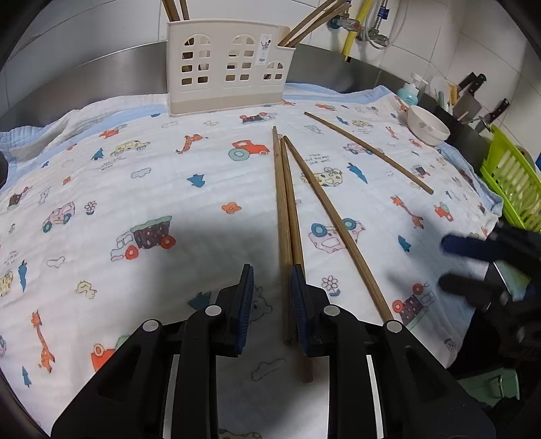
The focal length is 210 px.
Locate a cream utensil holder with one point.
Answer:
[227,71]

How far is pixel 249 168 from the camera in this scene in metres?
0.20

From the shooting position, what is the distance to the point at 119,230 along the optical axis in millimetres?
129

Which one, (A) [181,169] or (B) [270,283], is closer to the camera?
(B) [270,283]

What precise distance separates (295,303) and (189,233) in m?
0.09

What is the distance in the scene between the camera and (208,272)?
4.96 inches

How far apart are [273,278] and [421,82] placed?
0.64 metres

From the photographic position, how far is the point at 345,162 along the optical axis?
0.23 meters

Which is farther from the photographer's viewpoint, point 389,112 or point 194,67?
point 389,112

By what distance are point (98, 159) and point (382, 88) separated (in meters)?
0.63

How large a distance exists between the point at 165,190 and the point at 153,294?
0.09 metres

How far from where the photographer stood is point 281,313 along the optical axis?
0.386 ft

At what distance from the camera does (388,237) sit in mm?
171

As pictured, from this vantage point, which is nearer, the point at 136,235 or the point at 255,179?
the point at 136,235

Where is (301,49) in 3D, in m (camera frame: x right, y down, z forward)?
(0.064, -0.371, 0.343)

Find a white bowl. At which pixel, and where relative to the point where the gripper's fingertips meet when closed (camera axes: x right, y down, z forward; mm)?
(428, 127), offset (358, -245, 214)

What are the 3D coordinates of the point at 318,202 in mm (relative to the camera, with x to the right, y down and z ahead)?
(41, -14, 181)

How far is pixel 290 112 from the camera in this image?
302 millimetres

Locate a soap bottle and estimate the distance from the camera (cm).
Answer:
(409,93), 40.6 cm

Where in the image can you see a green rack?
(511, 182)

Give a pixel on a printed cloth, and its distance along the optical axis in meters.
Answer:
(135, 189), 0.155 meters

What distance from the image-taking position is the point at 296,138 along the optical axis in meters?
0.25
